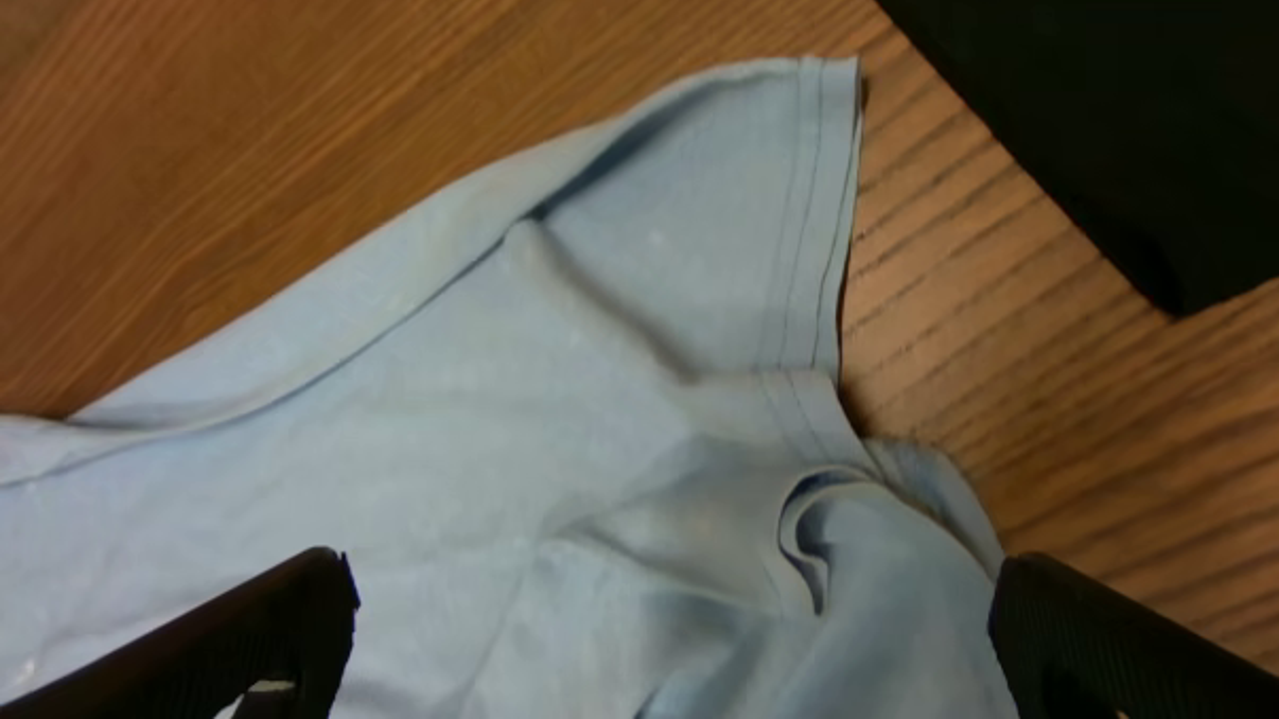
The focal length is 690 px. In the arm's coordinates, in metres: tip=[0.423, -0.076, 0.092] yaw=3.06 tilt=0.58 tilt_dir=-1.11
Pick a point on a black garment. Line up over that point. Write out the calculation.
Black garment: at (1157, 79)
Going straight down, the gripper lands at: (783, 488)
Offset right in the image ≈ 0.088 m
Offset up in the image ≈ 0.100 m
Image right, in the arm's axes = (cos(yaw), sin(yaw)) = (cos(3.06), sin(3.06)) = (-0.997, 0.082)
Image up, in the arm's axes = (-sin(yaw), cos(yaw)) = (-0.082, -0.997)
Move = offset right · image right + offset up · image up = 0.088 · (-0.997, 0.082) + 0.100 · (-0.082, -0.997) = (-0.096, -0.092) m
Target = tip + move = (0.423, -0.076) + (-0.096, -0.092) = (0.327, -0.168) m
Length of the move = √((-0.096)² + (-0.092)²) = 0.133 m
Lined up to begin with (within 0.02 m)? 0.133 ≥ 0.02, so no
